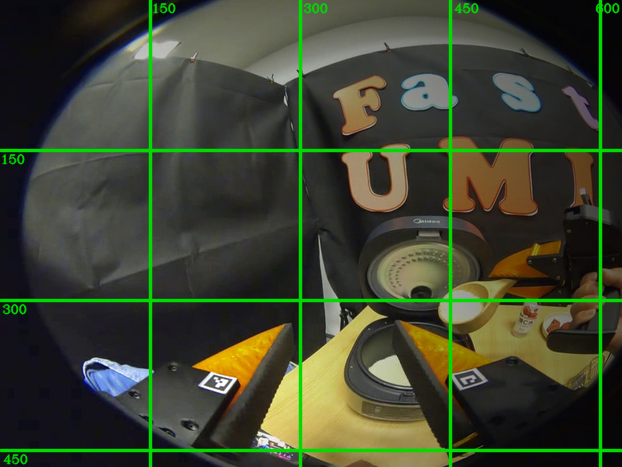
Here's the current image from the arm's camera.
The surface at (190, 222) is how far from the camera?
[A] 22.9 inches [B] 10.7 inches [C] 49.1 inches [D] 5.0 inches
A

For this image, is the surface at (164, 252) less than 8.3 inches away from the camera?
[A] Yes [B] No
B

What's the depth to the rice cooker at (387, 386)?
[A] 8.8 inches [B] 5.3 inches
A

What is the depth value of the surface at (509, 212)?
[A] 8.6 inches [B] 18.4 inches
B

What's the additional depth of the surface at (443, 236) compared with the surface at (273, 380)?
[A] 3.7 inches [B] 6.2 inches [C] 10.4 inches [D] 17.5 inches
B

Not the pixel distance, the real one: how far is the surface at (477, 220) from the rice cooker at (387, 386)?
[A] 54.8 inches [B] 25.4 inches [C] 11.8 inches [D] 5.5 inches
B

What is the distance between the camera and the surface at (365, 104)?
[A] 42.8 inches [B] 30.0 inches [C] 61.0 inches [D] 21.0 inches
B

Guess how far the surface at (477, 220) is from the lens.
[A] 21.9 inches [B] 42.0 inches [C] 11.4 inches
A

